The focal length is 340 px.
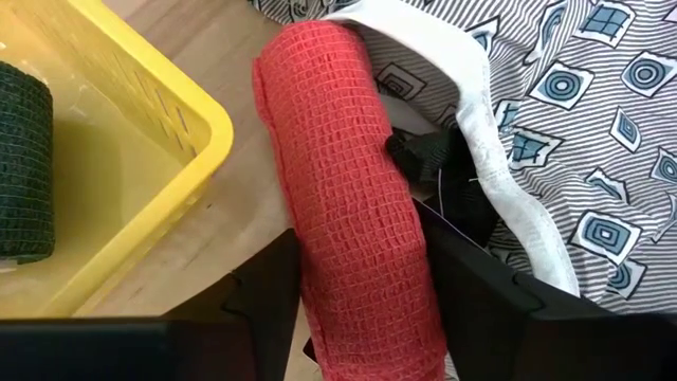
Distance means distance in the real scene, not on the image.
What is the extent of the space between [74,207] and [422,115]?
0.128 m

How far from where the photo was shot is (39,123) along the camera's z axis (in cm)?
10.1

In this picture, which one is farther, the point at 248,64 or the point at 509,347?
the point at 248,64

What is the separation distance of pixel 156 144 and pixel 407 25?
97 millimetres

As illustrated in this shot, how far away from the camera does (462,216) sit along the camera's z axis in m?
0.115

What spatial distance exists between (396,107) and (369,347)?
8.3 cm

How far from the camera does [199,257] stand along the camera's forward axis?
12.2 cm

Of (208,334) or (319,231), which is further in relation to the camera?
(319,231)

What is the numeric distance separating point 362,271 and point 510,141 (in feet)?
0.218

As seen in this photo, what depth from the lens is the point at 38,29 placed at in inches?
4.87

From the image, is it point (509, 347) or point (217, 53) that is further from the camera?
point (217, 53)

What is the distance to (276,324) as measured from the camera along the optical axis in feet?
0.244

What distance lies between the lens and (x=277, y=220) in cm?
12.9

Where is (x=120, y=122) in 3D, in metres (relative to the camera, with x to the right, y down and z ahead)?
(-0.081, -0.025, 0.127)

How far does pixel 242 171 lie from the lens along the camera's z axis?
13.1cm

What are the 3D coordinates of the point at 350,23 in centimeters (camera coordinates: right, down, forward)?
(0.4, -4.9, 10.1)

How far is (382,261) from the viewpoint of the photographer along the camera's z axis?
8.7 centimetres
